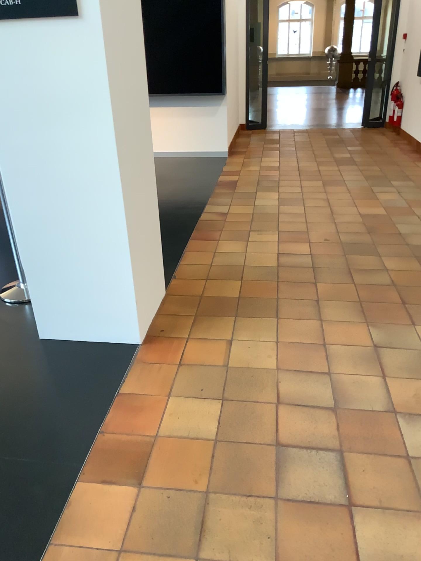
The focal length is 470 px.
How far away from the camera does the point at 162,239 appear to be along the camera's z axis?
3877mm

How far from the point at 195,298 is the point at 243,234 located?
1.16m

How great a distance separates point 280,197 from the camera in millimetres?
4930

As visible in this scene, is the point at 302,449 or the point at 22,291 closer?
the point at 302,449

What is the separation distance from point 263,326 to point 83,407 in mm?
1095

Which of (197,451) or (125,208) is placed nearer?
(197,451)

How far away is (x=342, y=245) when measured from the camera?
3.75 m

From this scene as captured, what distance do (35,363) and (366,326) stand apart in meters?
1.82

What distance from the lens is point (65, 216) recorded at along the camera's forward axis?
89.6 inches

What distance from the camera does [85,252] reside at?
2.35 meters

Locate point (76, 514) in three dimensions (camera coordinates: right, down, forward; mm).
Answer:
(-464, 842, 1630)

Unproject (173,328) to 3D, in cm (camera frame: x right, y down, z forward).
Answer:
(-21, 32, 271)

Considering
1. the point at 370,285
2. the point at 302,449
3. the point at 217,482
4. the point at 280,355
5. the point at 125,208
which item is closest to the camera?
the point at 217,482

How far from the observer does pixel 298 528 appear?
5.10 feet

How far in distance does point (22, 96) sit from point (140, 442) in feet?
5.15

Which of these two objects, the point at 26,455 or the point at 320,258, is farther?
the point at 320,258

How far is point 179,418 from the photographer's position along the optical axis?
203 centimetres

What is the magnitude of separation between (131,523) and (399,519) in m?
0.90

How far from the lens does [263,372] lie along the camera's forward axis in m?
2.30

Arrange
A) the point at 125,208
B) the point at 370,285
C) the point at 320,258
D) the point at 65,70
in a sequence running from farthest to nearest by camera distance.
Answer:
the point at 320,258 → the point at 370,285 → the point at 125,208 → the point at 65,70

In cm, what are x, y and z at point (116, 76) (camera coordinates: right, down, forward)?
(-40, -85, 201)

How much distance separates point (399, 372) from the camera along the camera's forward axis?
7.38 feet

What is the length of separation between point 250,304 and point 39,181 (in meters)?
1.43
